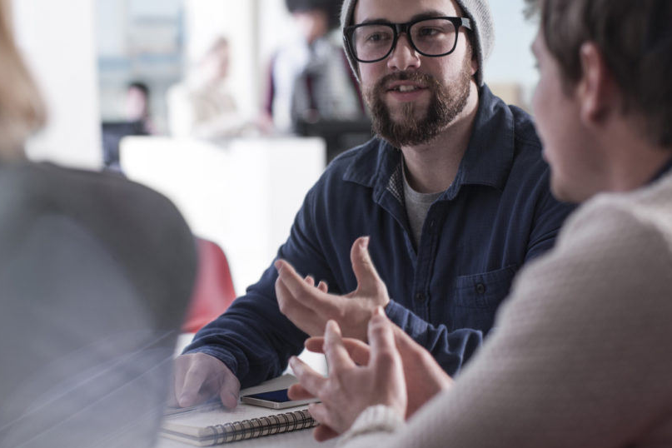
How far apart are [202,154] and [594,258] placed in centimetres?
530

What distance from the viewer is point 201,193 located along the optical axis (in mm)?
5896

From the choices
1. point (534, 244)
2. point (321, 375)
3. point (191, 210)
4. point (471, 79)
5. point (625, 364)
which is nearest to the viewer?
point (625, 364)

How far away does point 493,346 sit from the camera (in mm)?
732

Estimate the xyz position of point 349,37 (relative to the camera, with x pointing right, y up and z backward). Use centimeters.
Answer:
(3, 42, -198)

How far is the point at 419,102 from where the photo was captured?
1829 millimetres

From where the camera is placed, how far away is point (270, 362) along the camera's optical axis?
151 cm

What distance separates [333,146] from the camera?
4796 mm

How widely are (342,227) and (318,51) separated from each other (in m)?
4.62

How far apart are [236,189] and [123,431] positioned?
4.82 metres

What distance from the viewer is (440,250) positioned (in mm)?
1732

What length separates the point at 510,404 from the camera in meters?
0.70

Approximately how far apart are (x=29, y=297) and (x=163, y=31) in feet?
34.0

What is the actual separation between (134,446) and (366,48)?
1244 millimetres

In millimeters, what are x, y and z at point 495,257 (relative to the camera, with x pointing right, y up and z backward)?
(304, -64, -1682)

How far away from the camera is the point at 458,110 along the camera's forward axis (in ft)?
6.10

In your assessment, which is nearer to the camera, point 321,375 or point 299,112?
point 321,375

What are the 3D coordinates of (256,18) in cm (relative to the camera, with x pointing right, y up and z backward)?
(-103, 264, -1121)

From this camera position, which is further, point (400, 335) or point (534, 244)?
point (534, 244)

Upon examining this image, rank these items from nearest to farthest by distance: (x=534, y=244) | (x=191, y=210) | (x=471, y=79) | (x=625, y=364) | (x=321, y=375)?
1. (x=625, y=364)
2. (x=321, y=375)
3. (x=534, y=244)
4. (x=471, y=79)
5. (x=191, y=210)

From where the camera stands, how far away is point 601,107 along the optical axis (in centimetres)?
84

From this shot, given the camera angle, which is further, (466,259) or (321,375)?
(466,259)

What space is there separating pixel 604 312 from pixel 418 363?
0.35 m
